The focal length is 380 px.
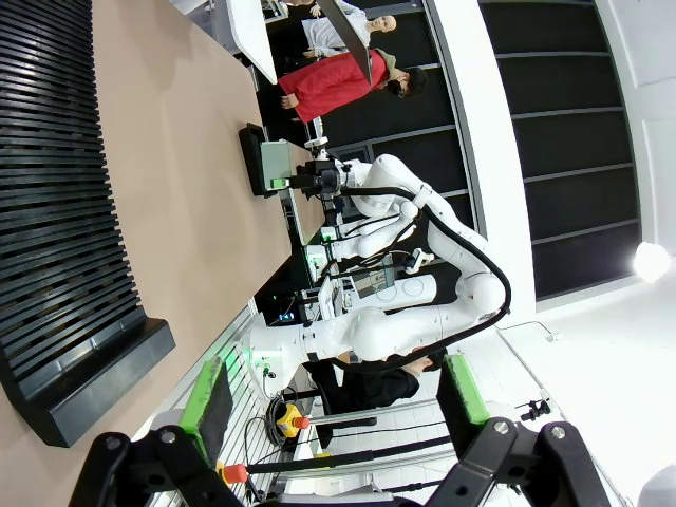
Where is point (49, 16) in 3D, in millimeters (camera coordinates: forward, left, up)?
(223, 264, 222)

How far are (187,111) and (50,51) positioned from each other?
0.356 m

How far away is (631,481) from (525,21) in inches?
210.45

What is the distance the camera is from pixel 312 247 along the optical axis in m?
2.188

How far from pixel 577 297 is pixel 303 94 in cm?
493.5

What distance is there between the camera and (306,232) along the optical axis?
2.184 meters

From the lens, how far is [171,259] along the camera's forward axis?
468 millimetres

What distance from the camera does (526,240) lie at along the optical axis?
15.438ft

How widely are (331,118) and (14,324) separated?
496.3cm

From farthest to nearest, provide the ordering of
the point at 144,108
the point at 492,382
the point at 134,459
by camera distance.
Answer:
1. the point at 492,382
2. the point at 144,108
3. the point at 134,459

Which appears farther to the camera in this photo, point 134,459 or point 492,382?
point 492,382

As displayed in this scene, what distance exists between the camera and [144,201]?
16.66 inches

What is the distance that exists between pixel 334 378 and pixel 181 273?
2.131 metres

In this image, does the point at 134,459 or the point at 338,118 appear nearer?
the point at 134,459

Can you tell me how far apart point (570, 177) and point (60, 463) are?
5.729m

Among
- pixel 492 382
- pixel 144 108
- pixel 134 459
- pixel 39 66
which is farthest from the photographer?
pixel 492 382

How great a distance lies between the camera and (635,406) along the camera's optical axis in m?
2.578

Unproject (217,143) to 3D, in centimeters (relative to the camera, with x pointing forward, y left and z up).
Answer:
(70.9, 23.8, 23.0)

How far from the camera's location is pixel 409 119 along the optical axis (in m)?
4.712

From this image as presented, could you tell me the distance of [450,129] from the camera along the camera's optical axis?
4.691 m

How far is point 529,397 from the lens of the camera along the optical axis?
3365mm

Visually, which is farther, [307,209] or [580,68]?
[580,68]

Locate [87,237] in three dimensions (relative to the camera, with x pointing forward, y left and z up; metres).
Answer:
(0.282, 0.216, 0.019)
